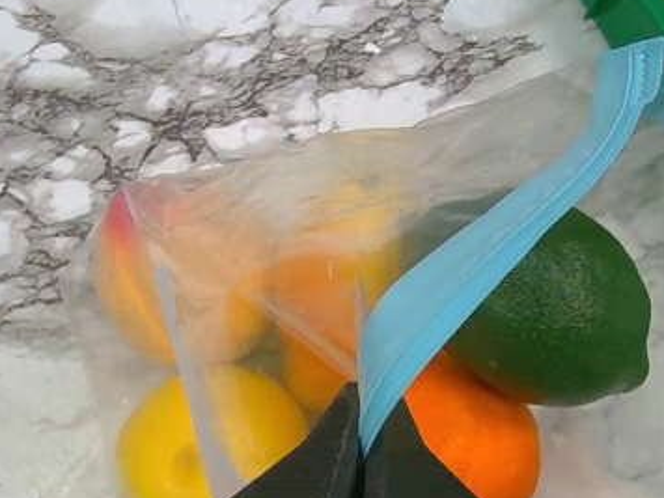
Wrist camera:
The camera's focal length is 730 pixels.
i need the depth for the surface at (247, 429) About 27.2 centimeters.
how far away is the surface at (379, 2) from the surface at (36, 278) About 22.6 centimeters.
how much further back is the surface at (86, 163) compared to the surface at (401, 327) About 25.9 centimeters.
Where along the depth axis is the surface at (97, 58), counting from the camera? About 39.5 centimeters.
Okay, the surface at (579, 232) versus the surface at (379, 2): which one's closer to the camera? The surface at (579, 232).
